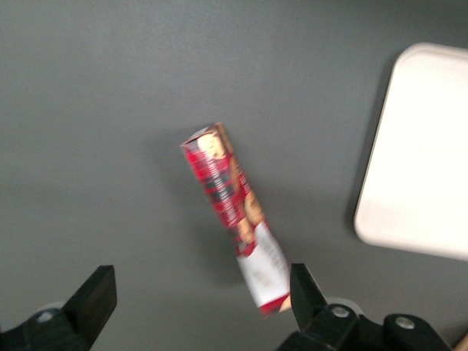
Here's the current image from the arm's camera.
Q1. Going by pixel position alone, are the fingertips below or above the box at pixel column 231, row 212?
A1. The fingertips appear below the box at pixel column 231, row 212 in the image.

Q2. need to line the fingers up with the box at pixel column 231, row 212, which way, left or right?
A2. Right, that's it.

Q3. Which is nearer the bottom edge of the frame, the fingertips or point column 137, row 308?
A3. Point column 137, row 308 is closer to the bottom edge than the fingertips.

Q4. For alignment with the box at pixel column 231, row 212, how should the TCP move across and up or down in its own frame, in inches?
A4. Go 0.9 inches right and 1.0 inches down.

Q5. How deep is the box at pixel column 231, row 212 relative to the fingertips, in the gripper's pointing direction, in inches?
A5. It's 6.8 inches.

